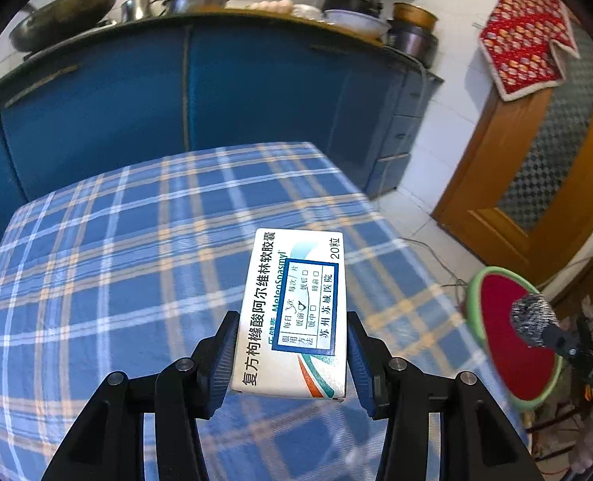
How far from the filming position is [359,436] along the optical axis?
0.122 metres

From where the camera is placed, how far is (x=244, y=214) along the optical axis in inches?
10.16

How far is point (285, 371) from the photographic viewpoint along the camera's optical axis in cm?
9.2

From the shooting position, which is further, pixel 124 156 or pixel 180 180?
pixel 124 156

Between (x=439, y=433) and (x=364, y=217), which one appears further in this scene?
(x=364, y=217)

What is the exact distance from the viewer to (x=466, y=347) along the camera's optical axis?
176 mm

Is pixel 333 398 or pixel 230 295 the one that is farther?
pixel 230 295

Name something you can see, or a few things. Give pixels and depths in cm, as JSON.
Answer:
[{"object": "blue cabinets", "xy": [259, 89], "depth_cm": 48.3}, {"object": "checked tablecloth", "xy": [120, 260], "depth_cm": 19.3}]

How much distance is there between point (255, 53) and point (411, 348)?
57.7cm

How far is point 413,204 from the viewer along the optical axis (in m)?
1.393

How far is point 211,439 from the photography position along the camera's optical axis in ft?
0.361

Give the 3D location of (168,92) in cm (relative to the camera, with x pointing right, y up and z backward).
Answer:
(-24.1, 28.7, -35.9)

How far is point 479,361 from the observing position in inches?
6.51

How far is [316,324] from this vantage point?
10.5cm

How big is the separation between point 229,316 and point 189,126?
0.472 m

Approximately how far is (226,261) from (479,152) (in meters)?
1.291

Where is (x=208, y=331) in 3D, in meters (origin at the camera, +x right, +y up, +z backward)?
(-0.065, -0.067, -0.165)

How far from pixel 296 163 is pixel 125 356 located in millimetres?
322
